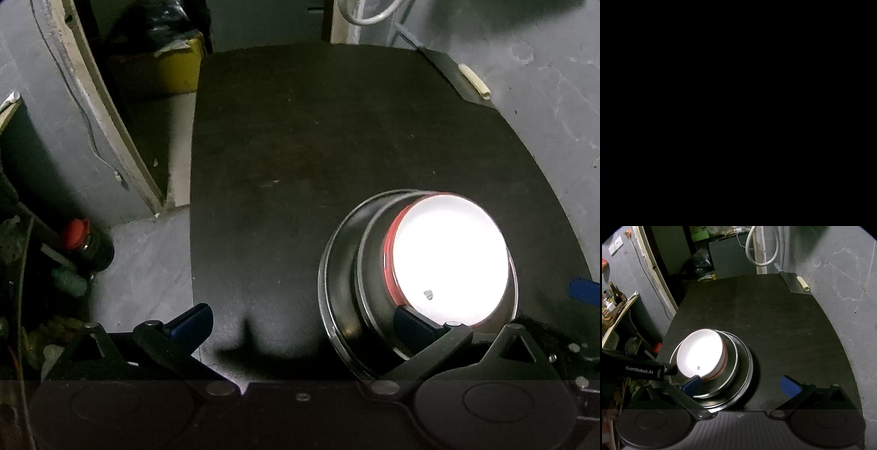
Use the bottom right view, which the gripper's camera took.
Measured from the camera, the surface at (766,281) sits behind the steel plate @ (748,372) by 0.24 metres.
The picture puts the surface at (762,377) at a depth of 0.23 metres.
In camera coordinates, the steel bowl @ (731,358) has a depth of 0.20 metres.
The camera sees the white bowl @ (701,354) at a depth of 0.18 metres.
